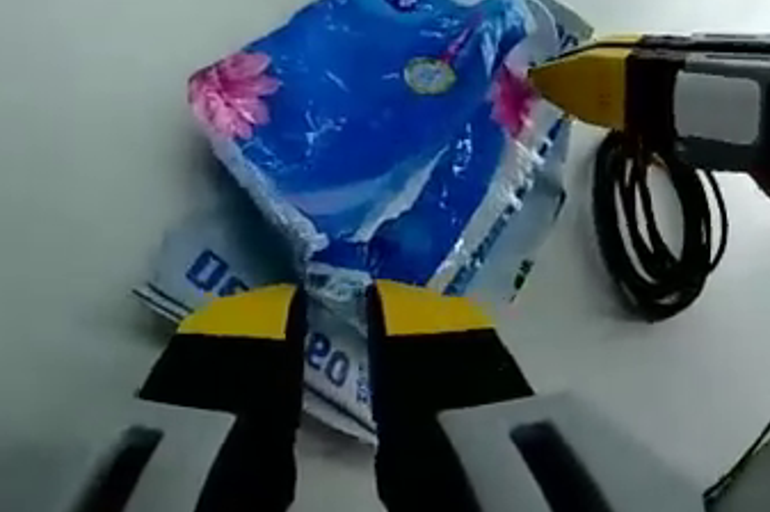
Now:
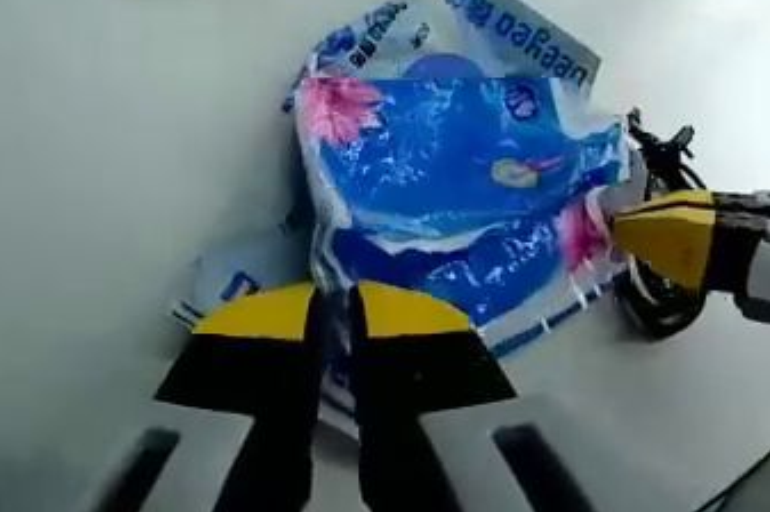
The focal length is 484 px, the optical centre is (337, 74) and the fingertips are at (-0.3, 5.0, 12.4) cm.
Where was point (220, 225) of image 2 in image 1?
[187, 199]
